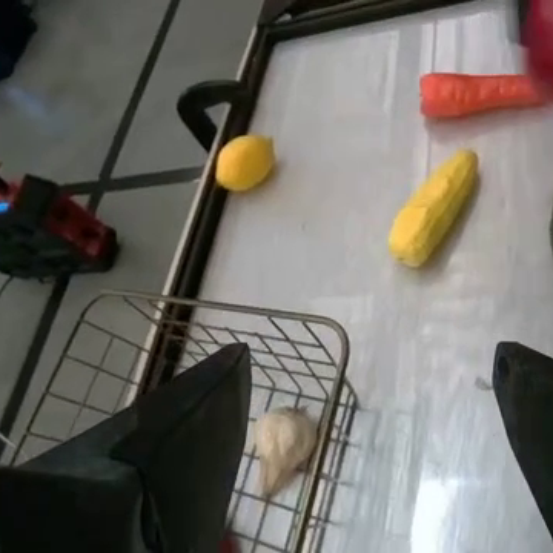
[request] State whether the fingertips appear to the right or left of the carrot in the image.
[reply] Left
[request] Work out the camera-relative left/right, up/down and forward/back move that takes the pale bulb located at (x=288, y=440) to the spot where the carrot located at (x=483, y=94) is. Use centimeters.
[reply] Right: 17.5 cm, then up: 29.3 cm, then forward: 8.9 cm
